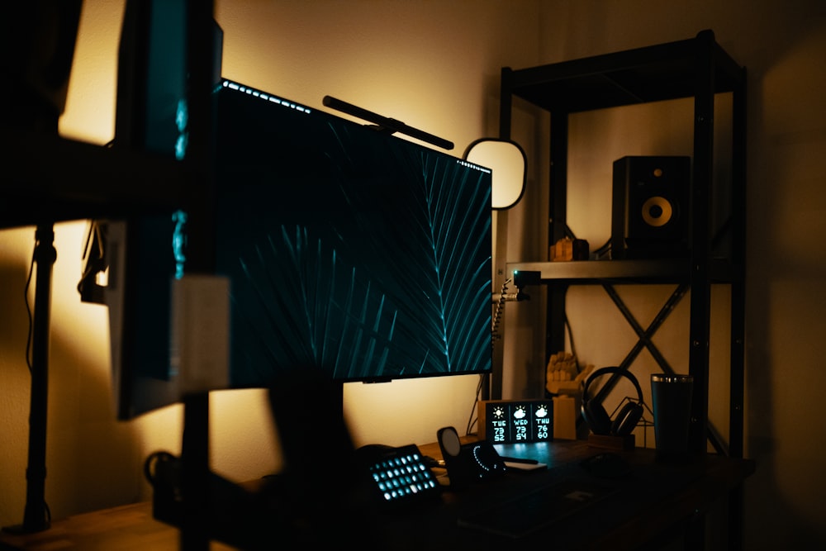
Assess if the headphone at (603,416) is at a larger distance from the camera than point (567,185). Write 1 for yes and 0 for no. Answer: 0
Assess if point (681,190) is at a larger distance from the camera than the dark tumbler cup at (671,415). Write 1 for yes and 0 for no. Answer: 1
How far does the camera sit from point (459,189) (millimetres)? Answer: Around 2107mm.
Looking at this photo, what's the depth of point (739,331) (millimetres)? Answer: Its depth is about 2706mm.
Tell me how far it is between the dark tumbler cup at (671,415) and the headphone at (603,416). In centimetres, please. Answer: I'd say 18.6cm.
